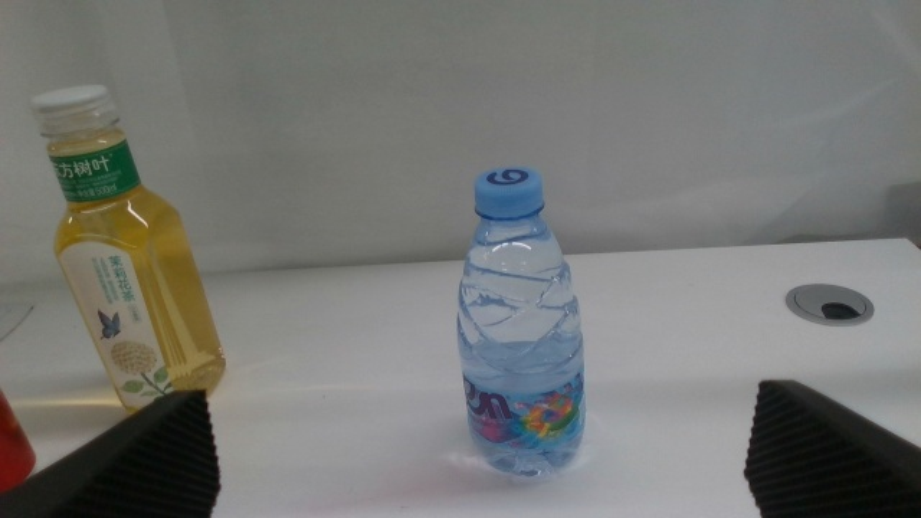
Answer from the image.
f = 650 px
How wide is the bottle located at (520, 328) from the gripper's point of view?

6.0 cm, roughly.

